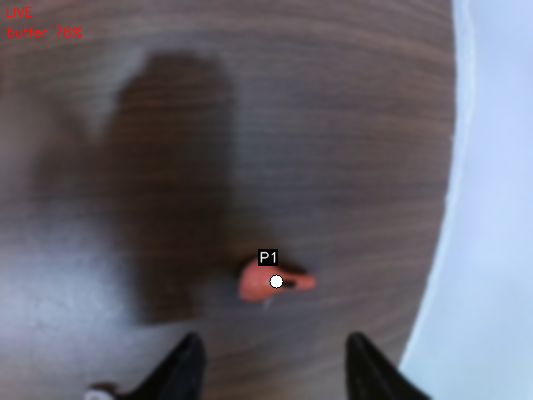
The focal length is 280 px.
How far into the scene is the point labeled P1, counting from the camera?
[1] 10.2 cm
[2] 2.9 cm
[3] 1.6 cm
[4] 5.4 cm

[1]

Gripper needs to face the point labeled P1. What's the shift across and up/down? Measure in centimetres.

right: 0.0 cm and up: 1.8 cm

